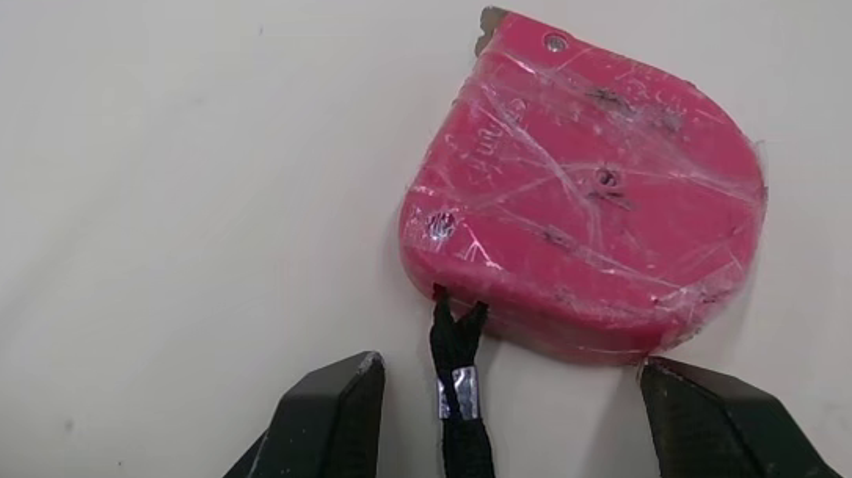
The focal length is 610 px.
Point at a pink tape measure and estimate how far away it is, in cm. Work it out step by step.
Pixel: (586, 198)
Edges: (432, 144), (747, 269)
Span in pixels = √((747 − 432)² + (269 − 144)²) = 339 px
Physical span ≈ 5.7 cm
Distance from the camera = focal length × physical span / span in pixels = 610 × 5.7 / 339 = 10.3 cm
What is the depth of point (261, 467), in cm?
6.7
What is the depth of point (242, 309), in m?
0.109
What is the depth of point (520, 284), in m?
0.096
